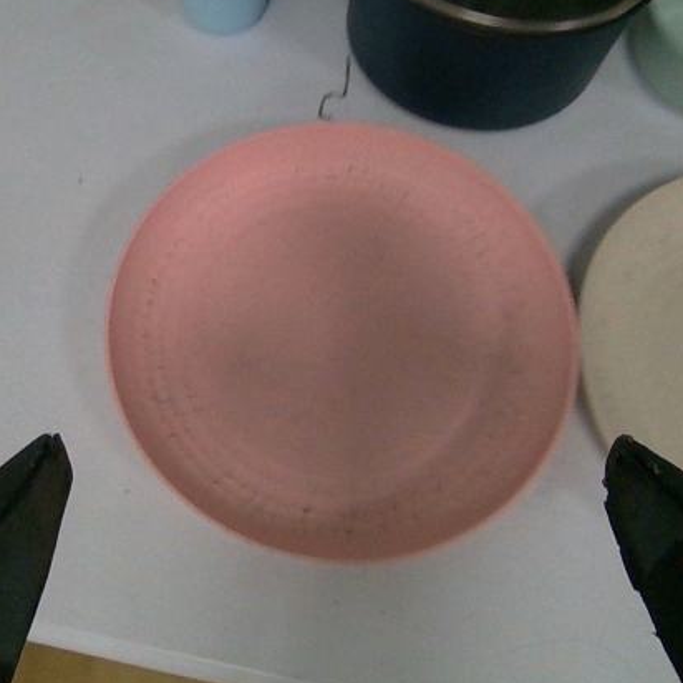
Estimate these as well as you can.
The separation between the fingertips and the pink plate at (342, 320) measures 11 inches.
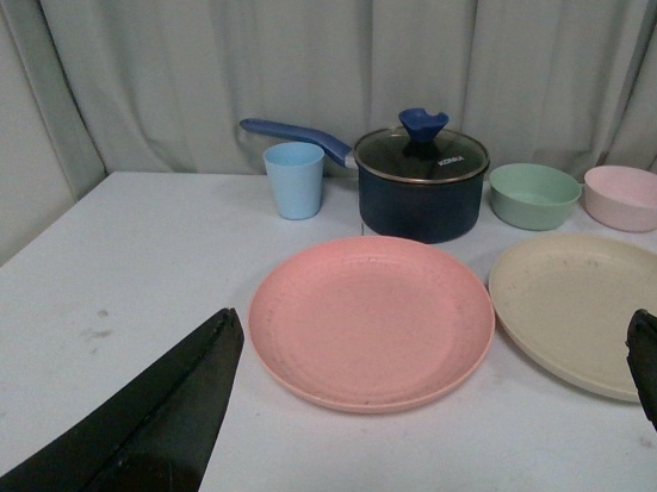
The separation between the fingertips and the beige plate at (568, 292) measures 18 inches.
